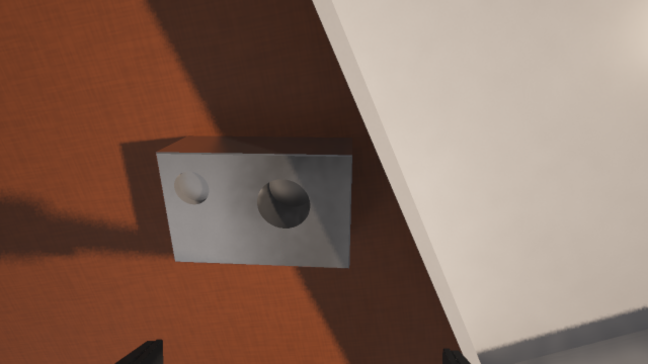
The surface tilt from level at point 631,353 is 90 degrees.
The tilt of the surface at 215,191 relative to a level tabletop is 0 degrees.
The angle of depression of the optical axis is 69 degrees.
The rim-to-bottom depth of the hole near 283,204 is 21 millimeters.
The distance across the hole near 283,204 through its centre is 21 millimeters.
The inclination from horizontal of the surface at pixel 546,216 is 0 degrees.
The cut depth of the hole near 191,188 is 4 millimeters.
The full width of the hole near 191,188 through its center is 14 millimeters.
